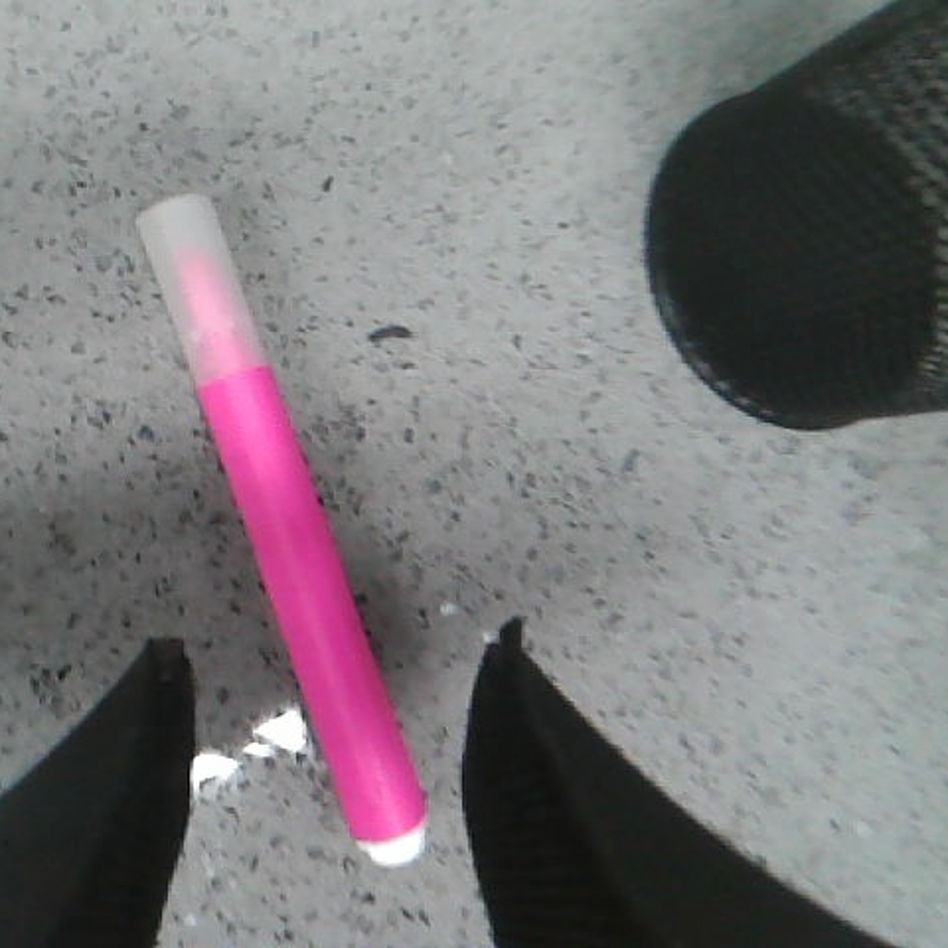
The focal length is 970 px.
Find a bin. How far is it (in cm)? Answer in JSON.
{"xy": [824, 237], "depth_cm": 18.2}
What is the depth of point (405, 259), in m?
0.209
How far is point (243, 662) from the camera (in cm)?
19.3
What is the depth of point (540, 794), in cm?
8.7
